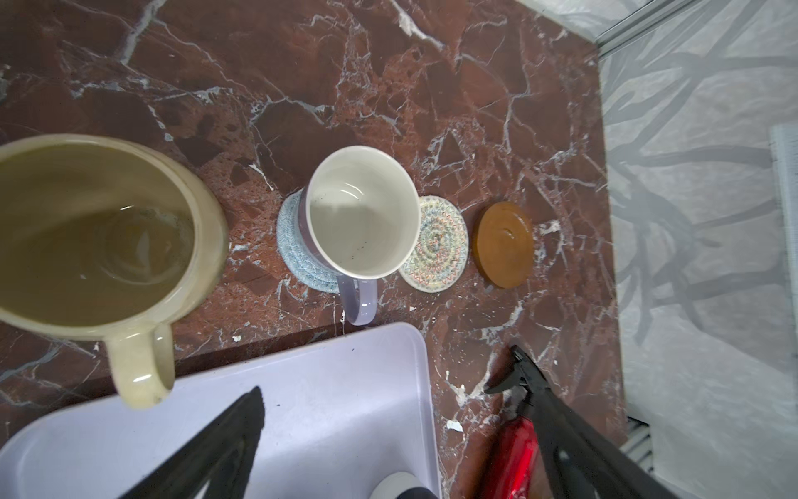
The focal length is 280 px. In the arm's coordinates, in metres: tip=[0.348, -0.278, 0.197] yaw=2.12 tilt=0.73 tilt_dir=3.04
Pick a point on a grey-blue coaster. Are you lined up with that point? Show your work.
Grey-blue coaster: at (314, 276)
Where the gripper would land if lowered straight down: (298, 326)
Gap right in the picture ≈ 0.012 m
Gap up in the picture ≈ 0.043 m
Picture right, in the arm's axes = (cos(yaw), sin(yaw)) = (cos(2.12), sin(2.12)) = (-0.522, 0.853)
Picture up, in the arm's axes = (-sin(yaw), cos(yaw)) = (-0.853, -0.522)
Move = gap right * picture right + gap up * picture up = 0.012 * (-0.522, 0.853) + 0.043 * (-0.853, -0.522) = (-0.043, -0.012) m
Target = tip + move = (0.348, -0.278) + (-0.043, -0.012) = (0.305, -0.290) m
Distance to move = sqrt((-0.043)^2 + (-0.012)^2) = 0.045 m
Lined up (within 0.02 m)? 0.045 >= 0.02, so no
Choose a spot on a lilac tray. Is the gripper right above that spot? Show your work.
Lilac tray: at (347, 401)
Where the gripper would land if lowered straight down: (298, 326)
Gap right in the picture ≈ 0.047 m
Gap up in the picture ≈ -0.070 m
Picture right, in the arm's axes = (cos(yaw), sin(yaw)) = (cos(2.12), sin(2.12)) = (-0.522, 0.853)
Picture up, in the arm's axes = (-sin(yaw), cos(yaw)) = (-0.853, -0.522)
Move = gap right * picture right + gap up * picture up = 0.047 * (-0.522, 0.853) + (-0.070) * (-0.853, -0.522) = (0.035, 0.077) m
Target = tip + move = (0.348, -0.278) + (0.035, 0.077) = (0.383, -0.201) m
Distance to move = sqrt(0.035^2 + 0.077^2) = 0.085 m
Lined up (within 0.02 m)? 0.085 >= 0.02, so no
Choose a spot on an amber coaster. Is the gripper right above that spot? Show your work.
Amber coaster: at (503, 233)
Where the gripper would land if lowered straight down: (298, 326)
Gap right in the picture ≈ 0.261 m
Gap up in the picture ≈ 0.097 m
Picture right, in the arm's axes = (cos(yaw), sin(yaw)) = (cos(2.12), sin(2.12)) = (-0.522, 0.853)
Picture up, in the arm's axes = (-sin(yaw), cos(yaw)) = (-0.853, -0.522)
Move = gap right * picture right + gap up * picture up = 0.261 * (-0.522, 0.853) + 0.097 * (-0.853, -0.522) = (-0.219, 0.172) m
Target = tip + move = (0.348, -0.278) + (-0.219, 0.172) = (0.129, -0.106) m
Distance to move = sqrt((-0.219)^2 + 0.172^2) = 0.278 m
Lined up (within 0.02 m)? 0.278 >= 0.02, so no
